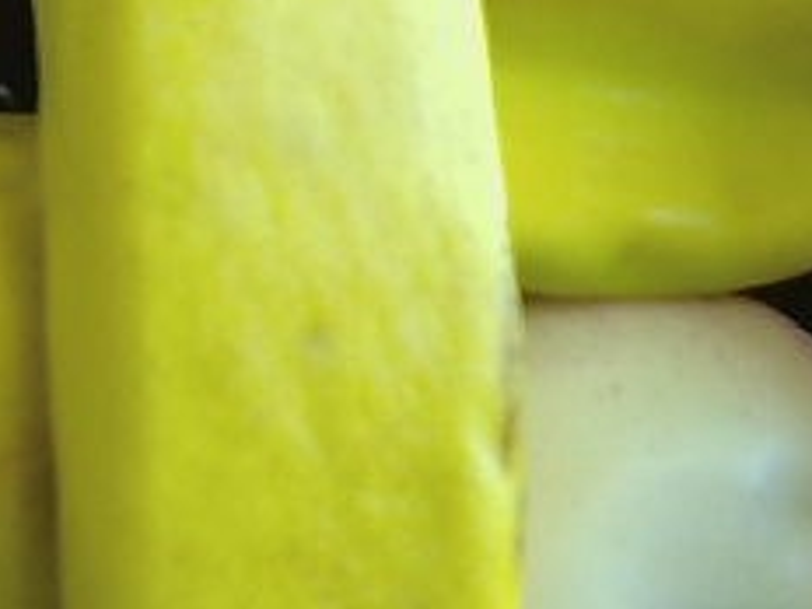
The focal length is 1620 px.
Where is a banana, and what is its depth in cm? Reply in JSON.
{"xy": [281, 292], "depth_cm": 12.5}
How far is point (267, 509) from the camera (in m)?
0.123
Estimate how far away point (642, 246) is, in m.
0.168
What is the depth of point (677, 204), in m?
0.169
